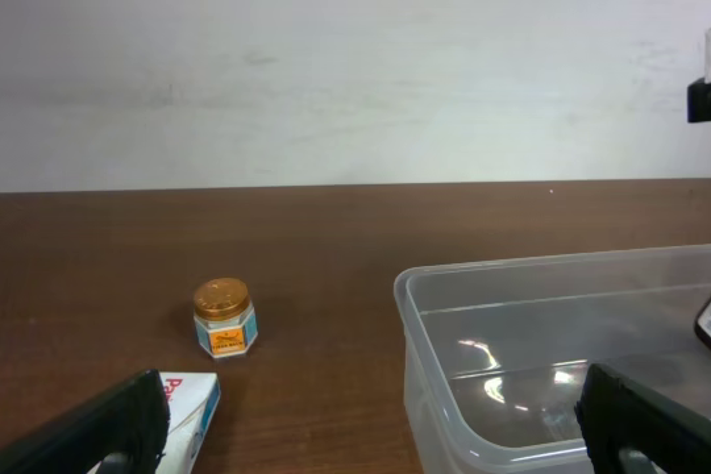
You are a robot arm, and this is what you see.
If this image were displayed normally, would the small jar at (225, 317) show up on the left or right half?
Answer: left
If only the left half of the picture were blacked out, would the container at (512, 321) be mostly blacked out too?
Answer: no
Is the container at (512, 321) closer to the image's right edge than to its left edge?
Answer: yes
